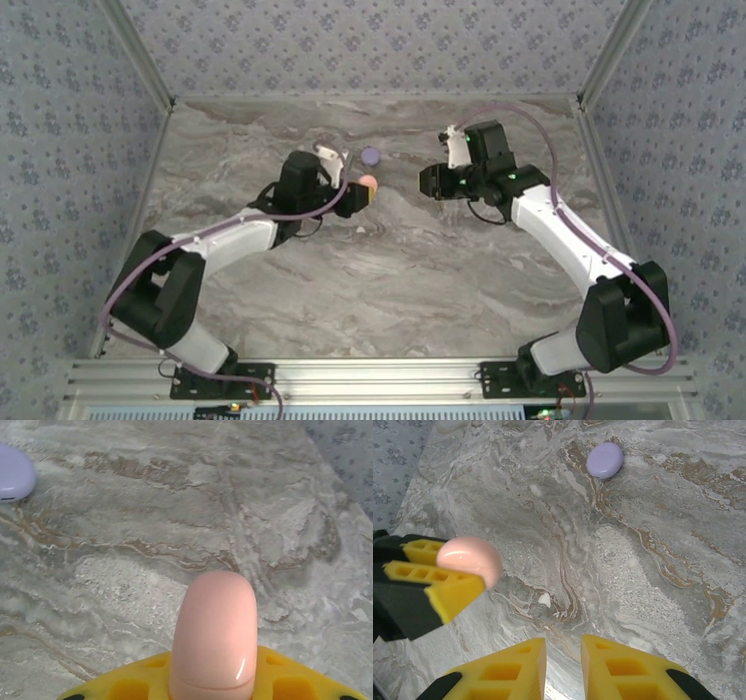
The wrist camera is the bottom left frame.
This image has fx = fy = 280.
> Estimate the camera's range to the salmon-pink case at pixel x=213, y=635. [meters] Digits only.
0.061
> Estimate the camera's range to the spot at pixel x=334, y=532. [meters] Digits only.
0.443
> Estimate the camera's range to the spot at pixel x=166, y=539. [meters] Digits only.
0.283
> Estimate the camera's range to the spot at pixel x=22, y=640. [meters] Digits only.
0.192
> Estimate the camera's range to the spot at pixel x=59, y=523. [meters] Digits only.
0.240
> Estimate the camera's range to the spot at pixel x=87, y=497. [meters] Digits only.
0.263
